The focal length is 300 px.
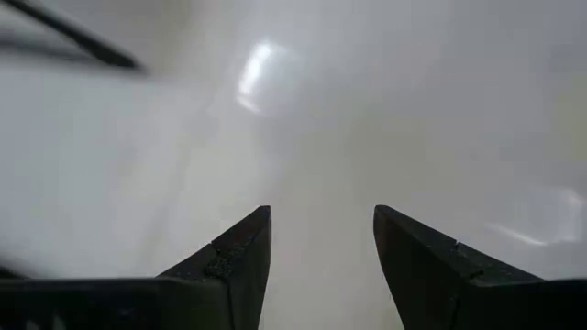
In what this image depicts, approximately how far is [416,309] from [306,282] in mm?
232

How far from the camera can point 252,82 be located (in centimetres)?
25.5

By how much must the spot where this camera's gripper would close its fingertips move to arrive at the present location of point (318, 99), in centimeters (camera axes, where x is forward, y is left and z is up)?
(14.6, -0.9, 7.8)

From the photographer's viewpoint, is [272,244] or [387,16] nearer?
[387,16]

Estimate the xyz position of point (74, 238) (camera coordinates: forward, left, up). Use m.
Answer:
(0.290, 0.218, -0.070)

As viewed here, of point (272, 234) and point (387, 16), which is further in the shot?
point (272, 234)

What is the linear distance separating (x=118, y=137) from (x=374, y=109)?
0.230 m

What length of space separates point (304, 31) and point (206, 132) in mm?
121

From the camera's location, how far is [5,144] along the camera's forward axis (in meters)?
0.270

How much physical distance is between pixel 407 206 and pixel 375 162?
5.2cm

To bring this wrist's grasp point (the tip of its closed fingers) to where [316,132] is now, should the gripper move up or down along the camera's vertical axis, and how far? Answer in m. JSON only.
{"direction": "up", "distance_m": 0.050}

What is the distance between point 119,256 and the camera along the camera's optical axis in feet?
0.962

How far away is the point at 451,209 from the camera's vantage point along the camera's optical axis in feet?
0.892

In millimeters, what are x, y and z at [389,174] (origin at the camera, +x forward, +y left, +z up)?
(267, -84, -6)

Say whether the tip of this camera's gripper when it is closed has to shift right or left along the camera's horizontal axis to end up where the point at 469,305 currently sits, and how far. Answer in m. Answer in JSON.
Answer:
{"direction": "right", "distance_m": 0.024}

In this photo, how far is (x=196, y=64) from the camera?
25.4 centimetres

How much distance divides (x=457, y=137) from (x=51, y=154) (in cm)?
36.6

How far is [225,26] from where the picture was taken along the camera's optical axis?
0.247 meters

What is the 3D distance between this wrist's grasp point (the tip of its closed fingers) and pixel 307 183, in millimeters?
163

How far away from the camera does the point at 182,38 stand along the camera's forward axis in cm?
25.0

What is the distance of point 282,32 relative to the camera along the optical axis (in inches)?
9.69

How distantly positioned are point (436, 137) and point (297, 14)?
158 millimetres

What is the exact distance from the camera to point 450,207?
27.2 centimetres

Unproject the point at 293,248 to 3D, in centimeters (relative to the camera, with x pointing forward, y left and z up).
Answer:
(28.7, 0.3, -7.9)
